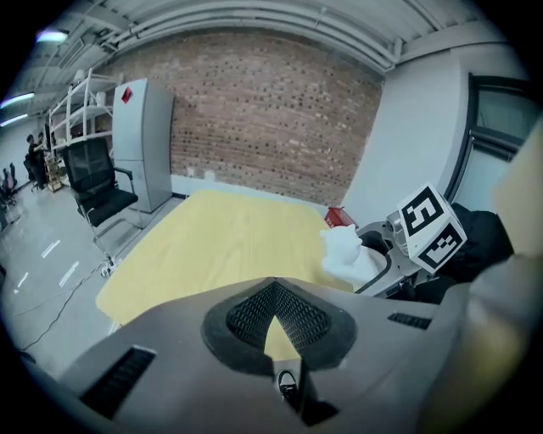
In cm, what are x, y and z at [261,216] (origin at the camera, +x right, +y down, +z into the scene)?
(-3.9, 0.5, 46.2)

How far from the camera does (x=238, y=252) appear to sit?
0.30m

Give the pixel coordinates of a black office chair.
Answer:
(97, 182)

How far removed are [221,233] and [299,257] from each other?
221 mm

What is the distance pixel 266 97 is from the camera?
112.8 cm

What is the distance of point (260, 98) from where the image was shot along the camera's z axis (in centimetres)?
113.0

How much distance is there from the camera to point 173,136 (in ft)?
4.13

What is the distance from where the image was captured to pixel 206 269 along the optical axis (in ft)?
0.77

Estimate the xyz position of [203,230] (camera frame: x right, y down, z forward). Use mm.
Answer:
(-192, 44, 328)

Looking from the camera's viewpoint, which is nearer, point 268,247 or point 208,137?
point 268,247

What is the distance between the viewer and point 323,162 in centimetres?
153.5

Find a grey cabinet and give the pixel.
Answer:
(140, 140)

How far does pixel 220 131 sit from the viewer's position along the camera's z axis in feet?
4.29

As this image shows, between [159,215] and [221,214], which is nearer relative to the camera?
[221,214]

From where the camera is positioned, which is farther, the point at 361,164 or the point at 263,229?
the point at 361,164

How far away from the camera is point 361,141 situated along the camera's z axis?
1.37 metres

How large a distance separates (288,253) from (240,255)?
125 mm

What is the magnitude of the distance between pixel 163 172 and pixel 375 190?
2636mm

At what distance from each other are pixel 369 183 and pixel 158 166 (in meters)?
2.59
